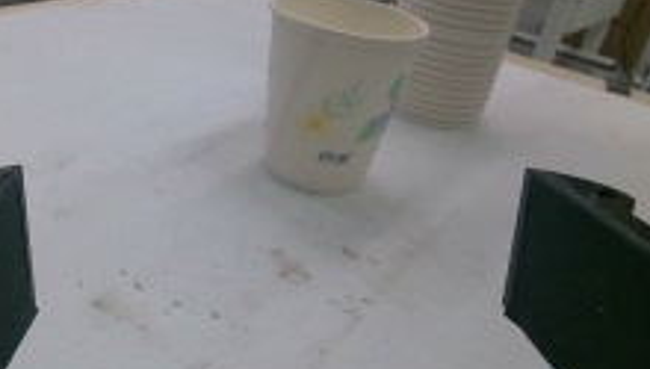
Question: Estimate the distance from the camera to the surface at <119, 154>.
(A) 39.4 inches
(B) 6.6 inches
(C) 11.9 inches
(D) 21.7 inches
Answer: C

Question: how far is the surface at <344, 196> from the surface at <412, 326> in real life
(A) 6.8 inches
(B) 3.6 inches
(C) 1.9 inches
Answer: B

Question: Looking at this photo, what's the depth of the surface at <344, 196>?
(A) 5.9 inches
(B) 12.5 inches
(C) 26.5 inches
(D) 2.8 inches
Answer: B

Question: What's the range from the camera to the surface at <267, 361>?
(A) 8.1 inches
(B) 4.2 inches
Answer: A

Question: depth of the surface at <228, 154>
(A) 12.9 inches
(B) 20.1 inches
Answer: A

Question: Tell me the distance from the camera to the surface at <412, 326>.
(A) 9.4 inches
(B) 19.0 inches
Answer: A

Question: Looking at this photo, what's the depth of the surface at <285, 107>?
(A) 11.6 inches
(B) 21.9 inches
Answer: A

